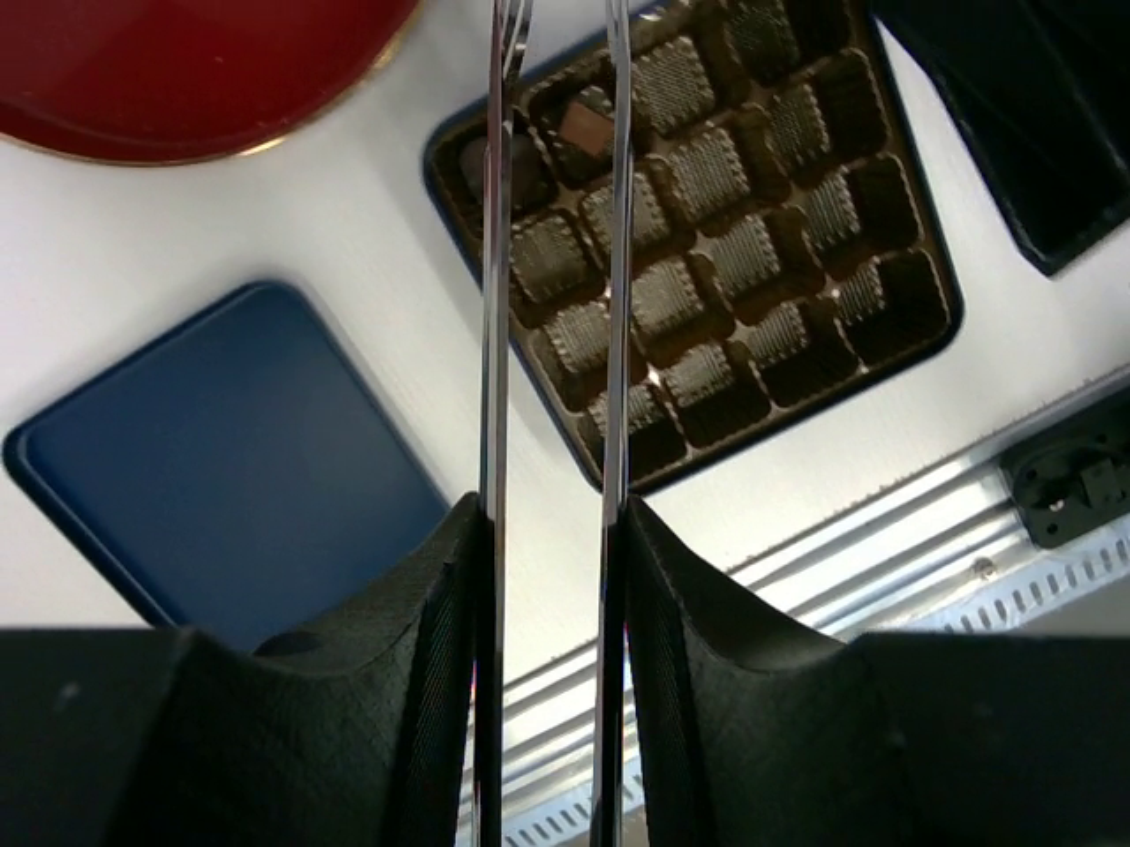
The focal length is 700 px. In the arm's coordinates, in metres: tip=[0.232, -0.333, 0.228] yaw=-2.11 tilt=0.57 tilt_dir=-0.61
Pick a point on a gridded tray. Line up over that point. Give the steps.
Gridded tray: at (795, 281)
Going straight down, the gripper lands at: (538, 359)
Offset right in the picture ≈ 0.118 m
Offset up in the picture ≈ 0.031 m
Picture right, in the arm's axes = (cos(yaw), sin(yaw)) = (cos(-2.11), sin(-2.11)) = (-0.513, -0.858)
Picture up, in the arm's axes = (-sin(yaw), cos(yaw)) = (0.858, -0.513)
Move = offset right × picture right + offset up × picture up = 0.118 × (-0.513, -0.858) + 0.031 × (0.858, -0.513) = (-0.034, -0.117) m
Goal = tip + move = (0.232, -0.333) + (-0.034, -0.117) = (0.198, -0.450) m
Length of the move = √((-0.034)² + (-0.117)²) = 0.122 m
Lined up before moving (within 0.02 m)? 0.122 ≥ 0.02, so no
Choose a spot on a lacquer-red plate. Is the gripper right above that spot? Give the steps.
Lacquer-red plate: at (108, 80)
Going straight down, the gripper lands at: (538, 359)
Offset right in the picture ≈ -0.189 m
Offset up in the picture ≈ 0.117 m
Picture right, in the arm's axes = (cos(yaw), sin(yaw)) = (cos(-2.11), sin(-2.11)) = (-0.513, -0.858)
Picture up, in the arm's axes = (-sin(yaw), cos(yaw)) = (0.858, -0.513)
Move = offset right × picture right + offset up × picture up = -0.189 × (-0.513, -0.858) + 0.117 × (0.858, -0.513) = (0.197, 0.102) m
Goal = tip + move = (0.232, -0.333) + (0.197, 0.102) = (0.429, -0.231) m
Length of the move = √(0.197² + 0.102²) = 0.222 m
Lined up (within 0.02 m)? 0.222 ≥ 0.02, so no
